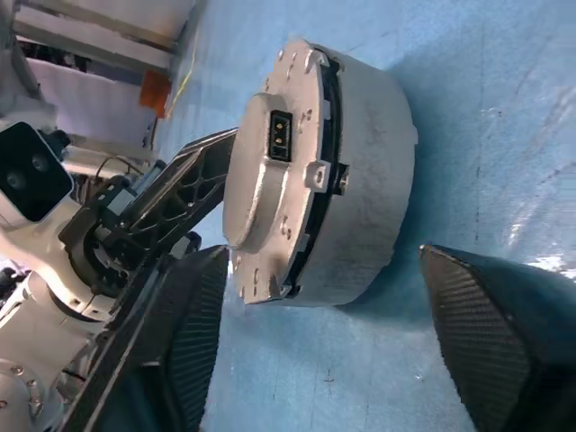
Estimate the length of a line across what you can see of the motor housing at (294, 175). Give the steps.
Physical size: about 6.8 cm
Edge pixels: (229, 161), (408, 202)
Size in pixels = sqrt((408 - 229)^2 + (202 - 161)^2) = 184 px
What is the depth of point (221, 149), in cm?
15.1
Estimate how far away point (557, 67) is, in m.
0.093
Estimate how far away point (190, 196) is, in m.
0.159
